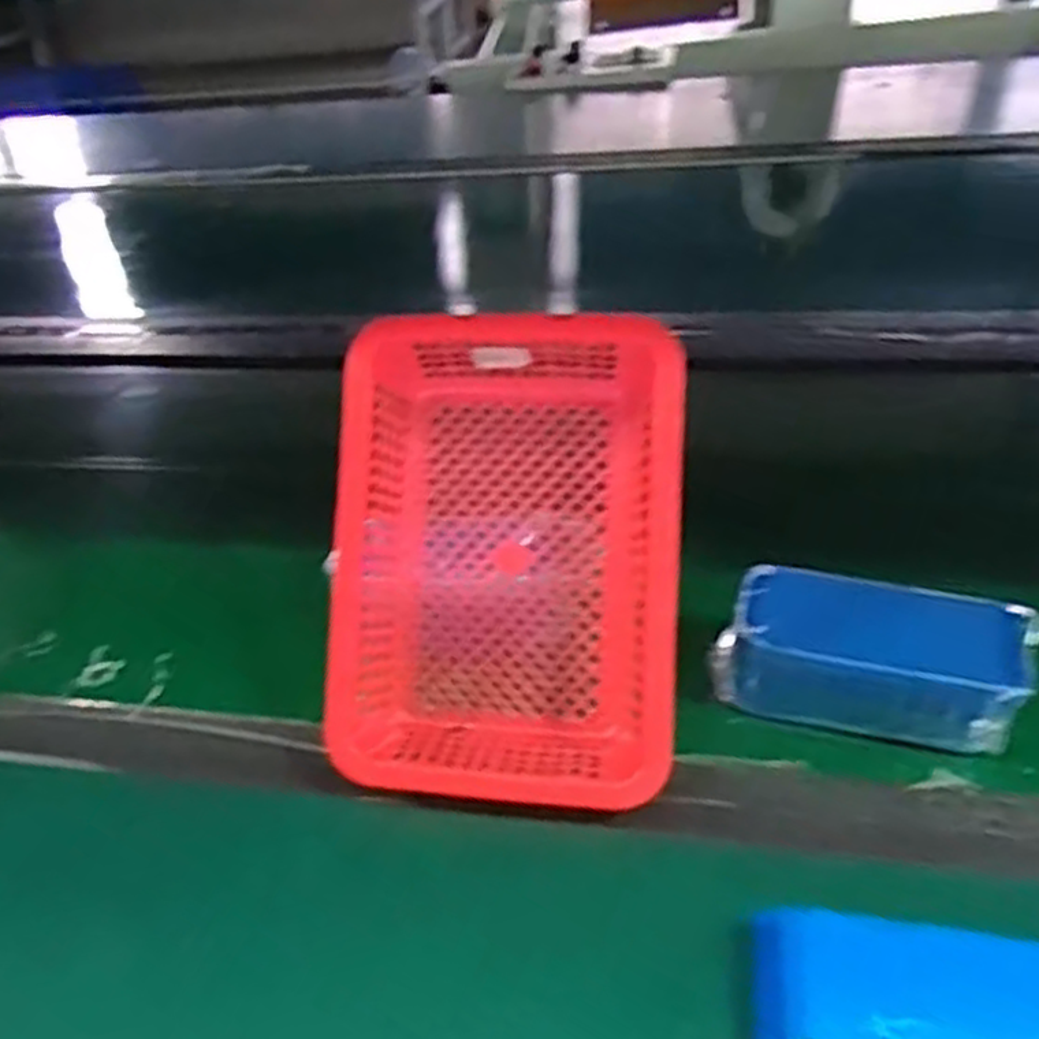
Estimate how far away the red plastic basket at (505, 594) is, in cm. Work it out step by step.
Endpoints: (505, 313), (505, 803)
Actual span ≈ 24.4 cm
Apparent span = 803 - 313 = 490 px
Focal length ≈ 970 px
Depth = focal length · actual span / apparent span = 970 · 24.4 / 490 = 48.3 cm
